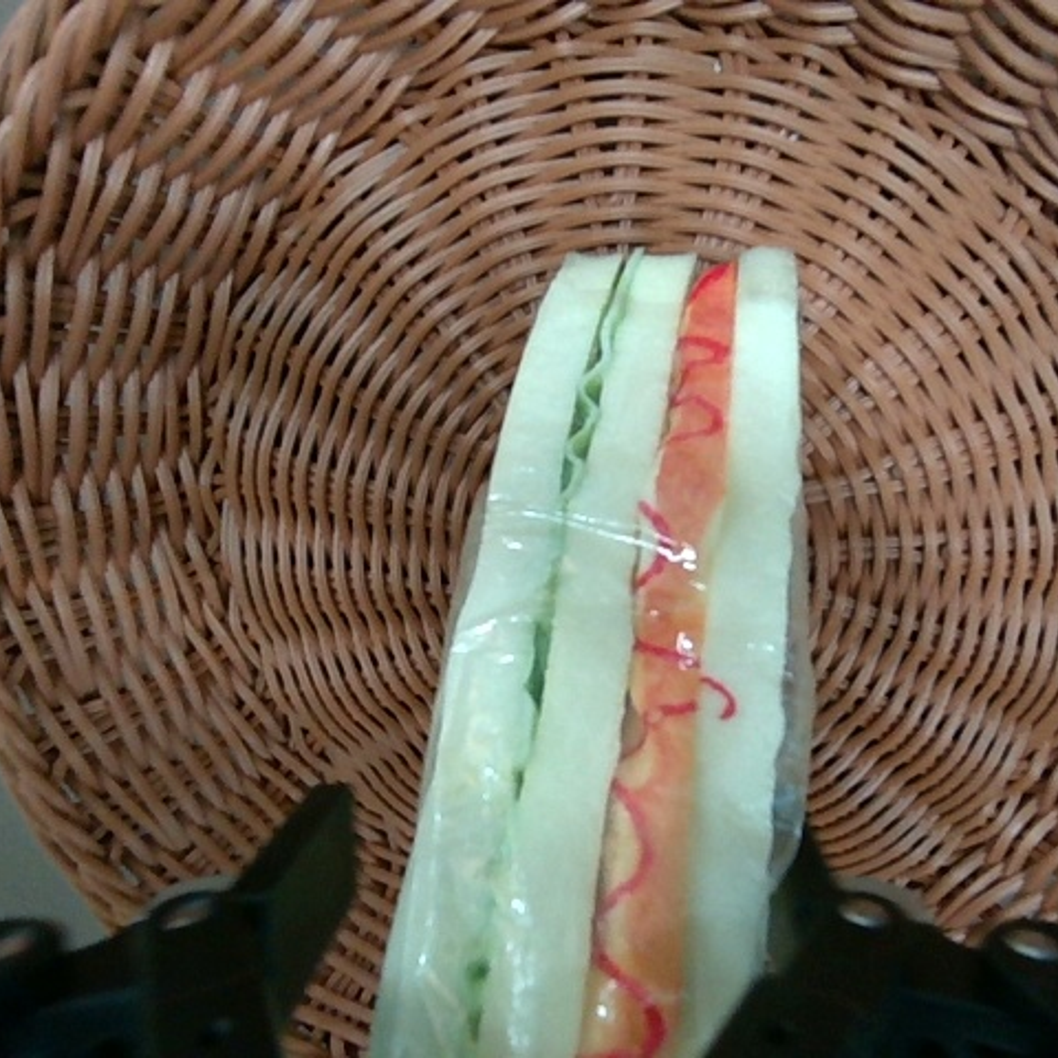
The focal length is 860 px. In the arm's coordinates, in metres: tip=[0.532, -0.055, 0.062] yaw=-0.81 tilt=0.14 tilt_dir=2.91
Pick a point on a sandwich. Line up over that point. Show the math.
Sandwich: pixel (629, 706)
Spot straight below the gripper: (596, 703)
Gap right in the picture ≈ 0.017 m
Gap up in the picture ≈ 0.039 m
Picture right, in the arm's axes = (cos(yaw), sin(yaw)) = (cos(-0.81), sin(-0.81)) = (0.689, -0.724)
Picture up, in the arm's axes = (-sin(yaw), cos(yaw)) = (0.724, 0.689)
Move = gap right × picture right + gap up × picture up = 0.017 × (0.689, -0.724) + 0.039 × (0.724, 0.689) = (0.040, 0.015) m
Goal = tip + move = (0.532, -0.055) + (0.040, 0.015) = (0.572, -0.040) m
Length of the move = √(0.040² + 0.015²) = 0.043 m
Already lined up (within 0.02 m)? 0.043 ≥ 0.02, so no
